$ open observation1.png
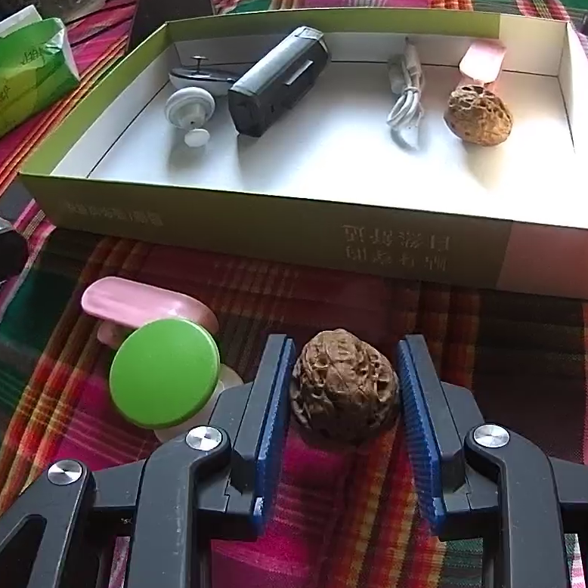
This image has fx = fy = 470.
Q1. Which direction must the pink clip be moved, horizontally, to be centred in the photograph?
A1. Right.

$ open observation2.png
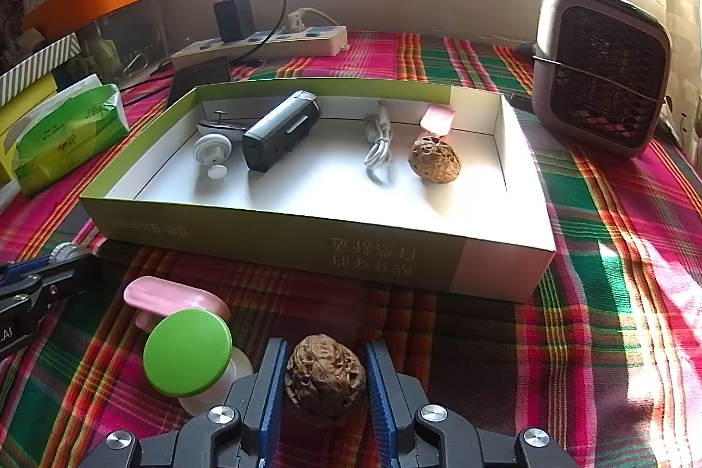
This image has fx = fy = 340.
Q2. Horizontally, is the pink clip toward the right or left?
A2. Left.

